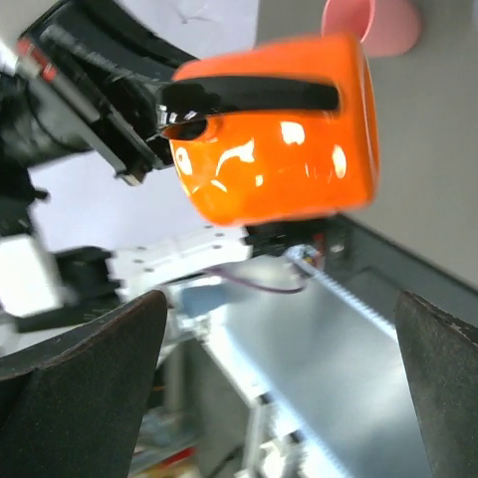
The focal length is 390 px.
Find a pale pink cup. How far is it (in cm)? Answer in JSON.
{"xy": [387, 25], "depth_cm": 42.6}
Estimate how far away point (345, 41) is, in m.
0.16
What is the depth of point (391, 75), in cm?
51.9
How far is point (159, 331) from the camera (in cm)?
13.7
